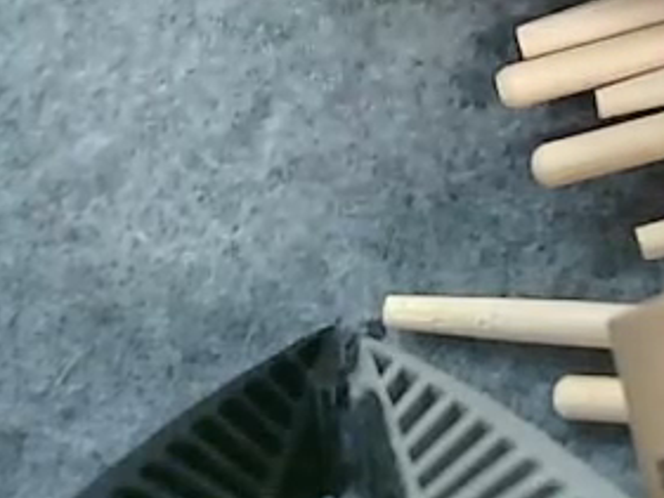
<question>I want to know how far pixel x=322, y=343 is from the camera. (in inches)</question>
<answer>I'd say 5.3 in.</answer>
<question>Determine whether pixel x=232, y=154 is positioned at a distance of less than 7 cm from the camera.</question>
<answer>no</answer>
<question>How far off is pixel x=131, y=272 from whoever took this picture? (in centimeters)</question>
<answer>That's 15.6 cm.</answer>
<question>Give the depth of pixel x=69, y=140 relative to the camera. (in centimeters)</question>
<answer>It's 16.1 cm away.</answer>
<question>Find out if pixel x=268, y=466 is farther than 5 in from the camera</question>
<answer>no</answer>
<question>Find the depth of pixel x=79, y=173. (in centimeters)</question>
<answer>Looks like 16.0 cm.</answer>
